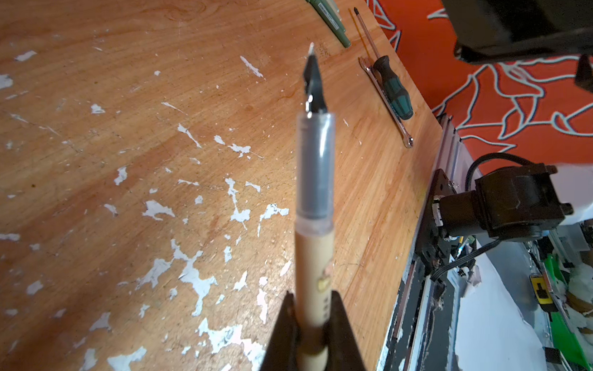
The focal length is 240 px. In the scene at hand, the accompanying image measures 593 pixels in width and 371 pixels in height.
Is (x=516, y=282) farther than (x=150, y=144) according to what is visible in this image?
Yes

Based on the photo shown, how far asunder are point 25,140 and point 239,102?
0.465 feet

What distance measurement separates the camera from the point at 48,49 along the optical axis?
156 mm

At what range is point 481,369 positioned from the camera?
1.195ft

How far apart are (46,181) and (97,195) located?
24 mm

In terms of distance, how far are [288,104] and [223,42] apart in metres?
0.086

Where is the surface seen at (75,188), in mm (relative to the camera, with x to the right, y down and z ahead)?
(-130, 1, 149)

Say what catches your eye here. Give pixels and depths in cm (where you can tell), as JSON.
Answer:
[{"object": "thin wrench", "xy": [386, 103], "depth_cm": 39.8}, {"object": "pen", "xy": [314, 184]}]

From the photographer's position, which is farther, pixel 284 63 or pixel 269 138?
pixel 284 63

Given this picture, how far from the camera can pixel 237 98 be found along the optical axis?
0.754 feet

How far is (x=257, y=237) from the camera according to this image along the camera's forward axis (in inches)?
8.20

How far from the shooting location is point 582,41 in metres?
0.068

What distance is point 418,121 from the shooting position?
0.465 meters

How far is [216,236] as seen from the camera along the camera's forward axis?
0.620ft

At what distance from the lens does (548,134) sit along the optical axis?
504 mm

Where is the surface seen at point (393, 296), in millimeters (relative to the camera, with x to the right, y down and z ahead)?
(116, 122, 291)

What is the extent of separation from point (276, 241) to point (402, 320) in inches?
7.58

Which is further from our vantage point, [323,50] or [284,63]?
[323,50]
